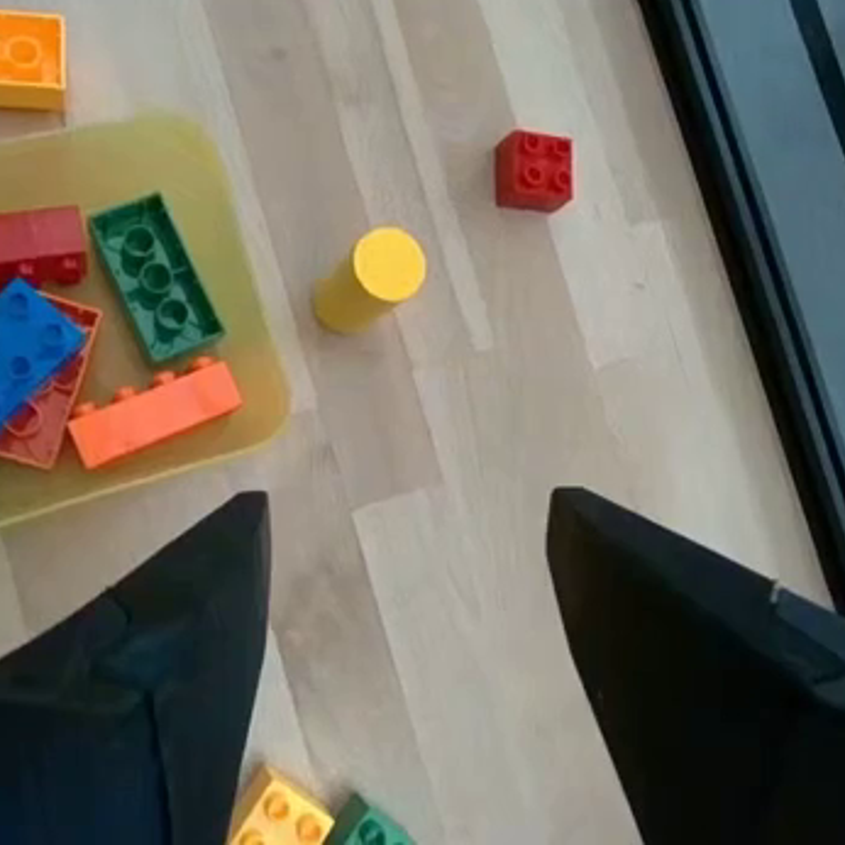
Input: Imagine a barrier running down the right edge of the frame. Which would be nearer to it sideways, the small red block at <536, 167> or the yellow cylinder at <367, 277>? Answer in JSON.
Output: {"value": "the small red block"}
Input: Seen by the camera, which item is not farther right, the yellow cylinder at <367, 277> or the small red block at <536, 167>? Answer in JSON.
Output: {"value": "the yellow cylinder"}
